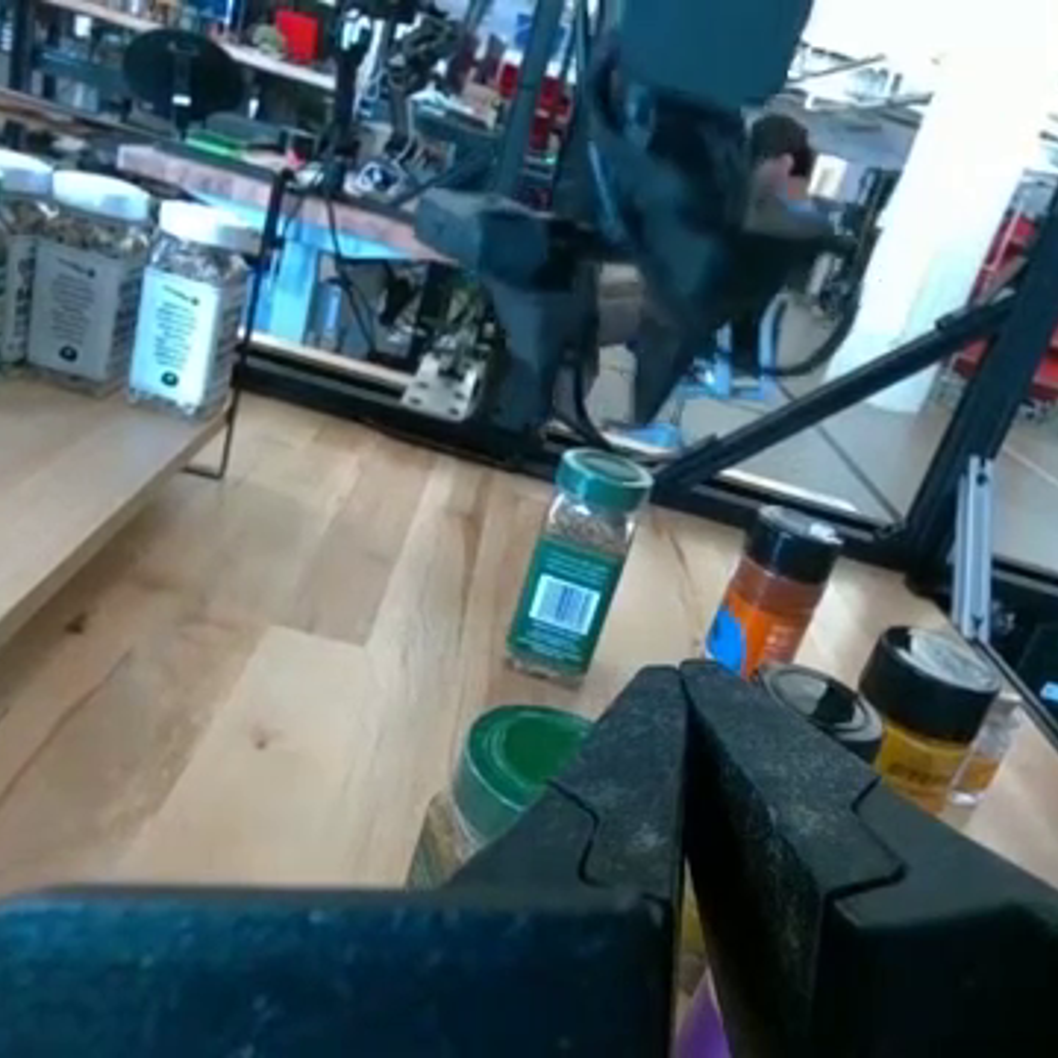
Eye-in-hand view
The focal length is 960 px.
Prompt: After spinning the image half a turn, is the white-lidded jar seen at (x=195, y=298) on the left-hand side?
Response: no

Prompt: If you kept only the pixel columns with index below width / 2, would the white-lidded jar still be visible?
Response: yes

